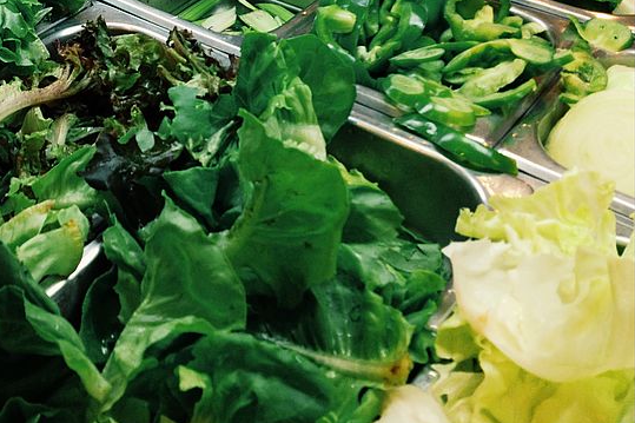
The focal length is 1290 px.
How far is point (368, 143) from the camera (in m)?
0.820
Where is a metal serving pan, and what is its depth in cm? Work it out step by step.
Location: (484, 124)
Endpoints: (289, 30), (553, 81)
Span in pixels = sqrt((553 - 289)^2 + (81 - 30)^2) = 269 px
Real span ≈ 17.4 cm
Distance = focal length * real span / span in pixels = 1290 * 17.4 / 269 = 83.4 cm
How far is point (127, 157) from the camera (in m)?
0.730
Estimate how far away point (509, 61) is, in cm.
83.9
